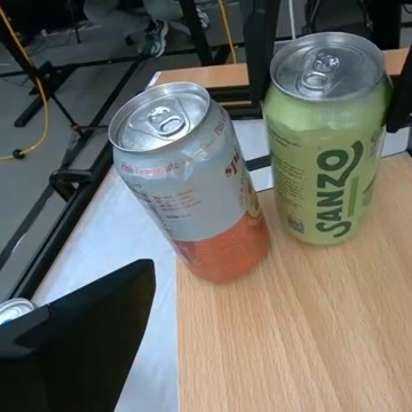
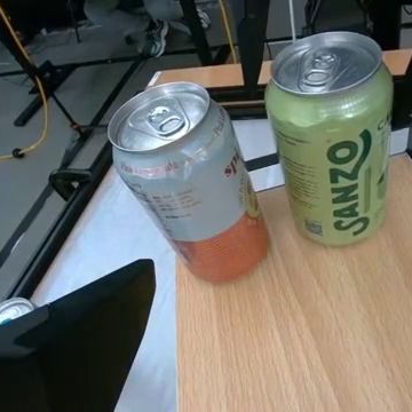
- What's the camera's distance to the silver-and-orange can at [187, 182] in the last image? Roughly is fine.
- 0.18 meters
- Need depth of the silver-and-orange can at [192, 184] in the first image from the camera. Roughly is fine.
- 0.18 meters
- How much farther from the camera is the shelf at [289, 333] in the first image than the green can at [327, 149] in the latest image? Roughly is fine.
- 0.04 meters
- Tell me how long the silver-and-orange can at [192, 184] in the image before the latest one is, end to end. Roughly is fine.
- 0.13 meters
